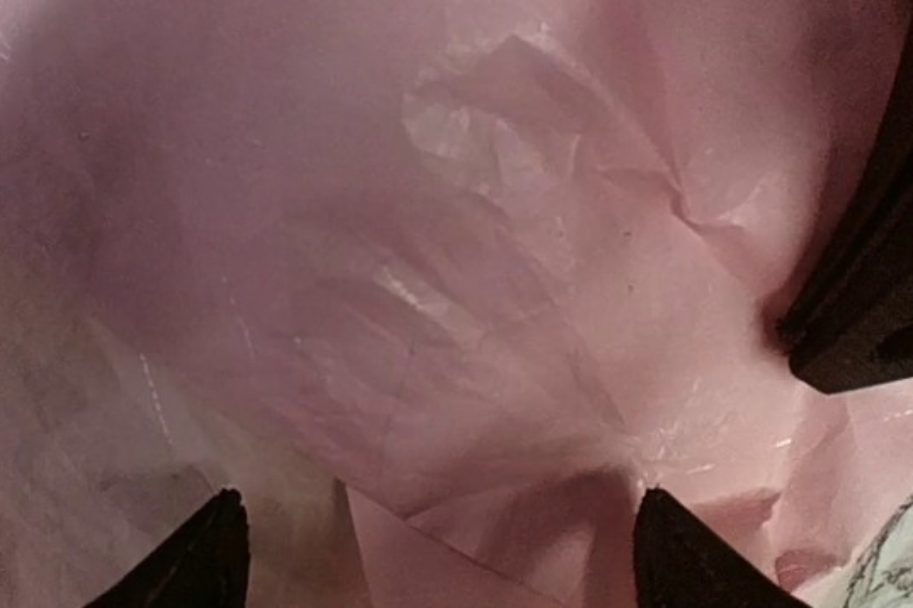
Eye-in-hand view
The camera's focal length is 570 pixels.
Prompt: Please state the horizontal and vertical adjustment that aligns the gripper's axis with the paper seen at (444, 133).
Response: It's 0.001 m right and 0.061 m up.

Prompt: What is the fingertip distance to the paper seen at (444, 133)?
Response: About 0.070 m straight-line.

